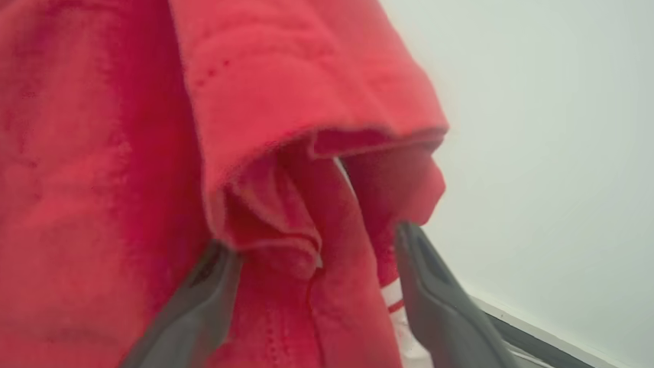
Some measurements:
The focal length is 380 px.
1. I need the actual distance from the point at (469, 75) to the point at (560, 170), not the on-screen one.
14.3 centimetres
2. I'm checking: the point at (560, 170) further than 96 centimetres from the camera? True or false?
false
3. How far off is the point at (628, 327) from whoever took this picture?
40.5 centimetres
